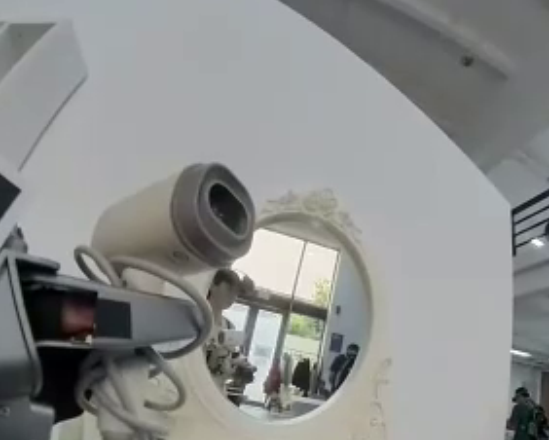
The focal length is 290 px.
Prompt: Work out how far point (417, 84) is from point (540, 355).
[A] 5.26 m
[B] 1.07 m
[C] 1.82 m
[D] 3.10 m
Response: A

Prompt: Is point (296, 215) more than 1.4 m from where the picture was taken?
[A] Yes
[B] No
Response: B

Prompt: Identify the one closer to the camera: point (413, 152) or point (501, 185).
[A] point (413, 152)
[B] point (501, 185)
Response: A

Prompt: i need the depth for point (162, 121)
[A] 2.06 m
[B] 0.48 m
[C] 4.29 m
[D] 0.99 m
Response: D

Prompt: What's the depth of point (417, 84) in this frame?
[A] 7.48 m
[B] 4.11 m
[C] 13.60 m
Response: B

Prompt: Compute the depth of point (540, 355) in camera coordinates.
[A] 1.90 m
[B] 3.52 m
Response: B

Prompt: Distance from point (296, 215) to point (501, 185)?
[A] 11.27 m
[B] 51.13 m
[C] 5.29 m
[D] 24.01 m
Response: C

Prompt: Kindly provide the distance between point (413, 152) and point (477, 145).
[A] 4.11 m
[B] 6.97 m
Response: A

